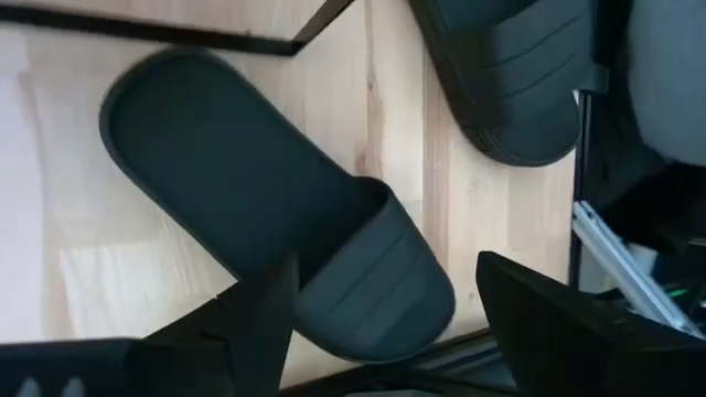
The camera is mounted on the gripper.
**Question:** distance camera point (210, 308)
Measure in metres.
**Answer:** 0.069 m

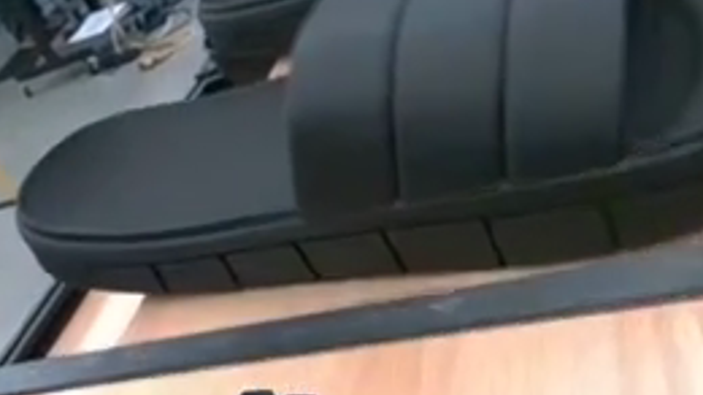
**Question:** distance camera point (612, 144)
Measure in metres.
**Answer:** 0.195 m

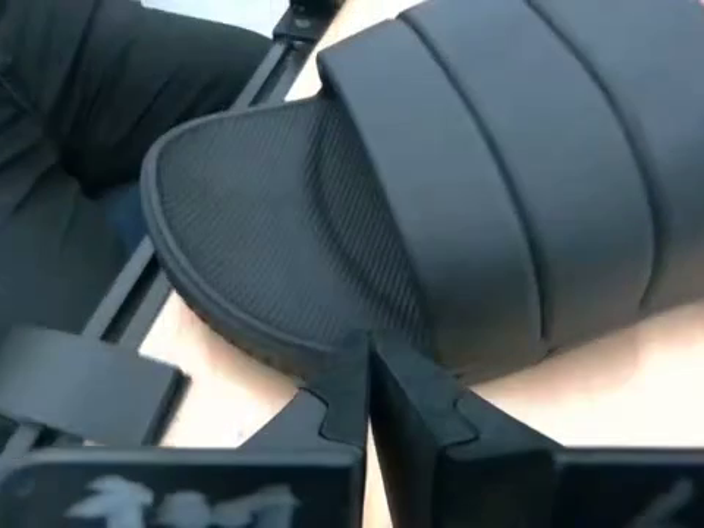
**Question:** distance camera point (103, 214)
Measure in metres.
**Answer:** 0.497 m

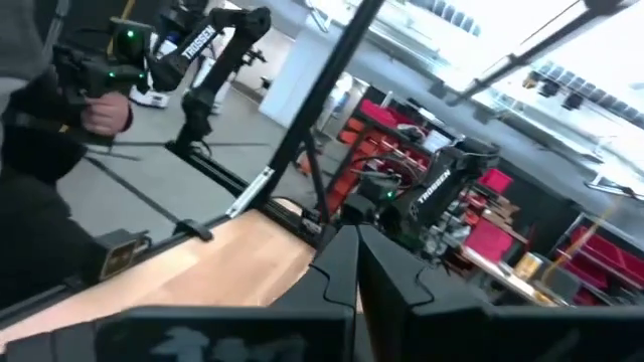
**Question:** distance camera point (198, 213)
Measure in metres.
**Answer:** 2.086 m

